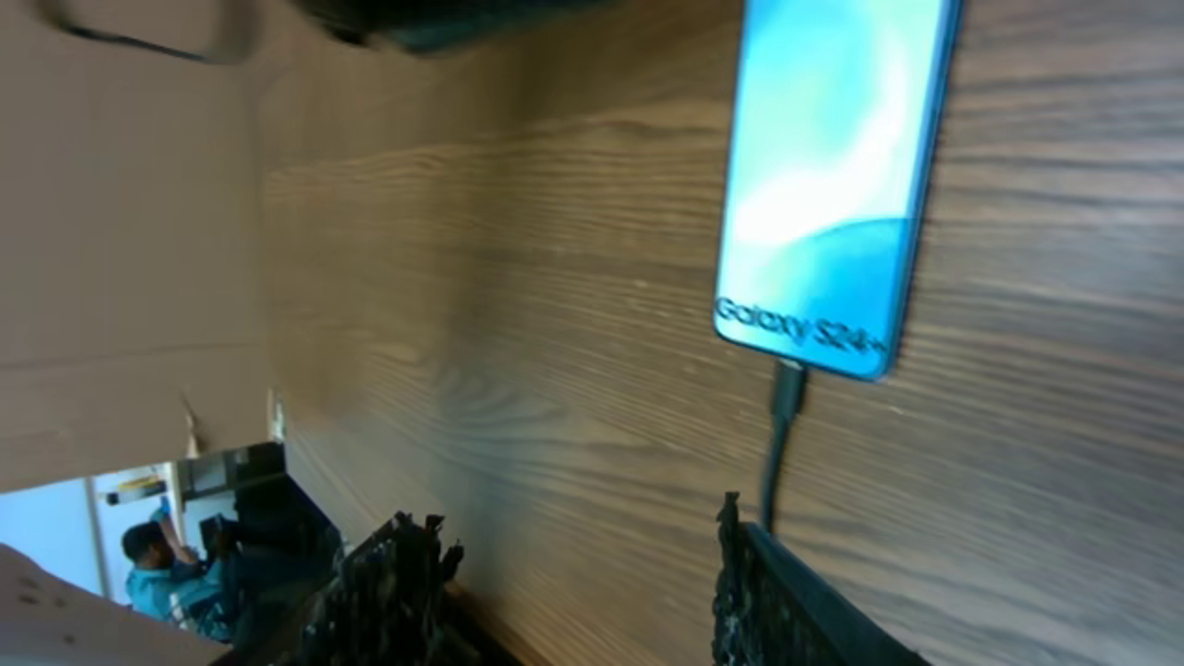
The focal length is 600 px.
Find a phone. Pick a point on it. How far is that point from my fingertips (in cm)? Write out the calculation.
Where the fingertips would meet: at (585, 551), depth ≈ 9.5 cm
Phone: at (844, 58), depth ≈ 20.3 cm
Forward = object depth - fingertip depth = 20.3 - 9.5 = 10.8 cm
Right of the fingertips ≈ 8.8 cm
Down from the fingertips ≈ -12.7 cm
Straight-line distance = √(forward² + right² + down²) = √(10.8² + 8.8² + (-12.7)²) = 18.9 cm
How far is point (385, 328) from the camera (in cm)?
53.8
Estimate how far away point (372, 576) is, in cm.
7.1
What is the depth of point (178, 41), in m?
0.723
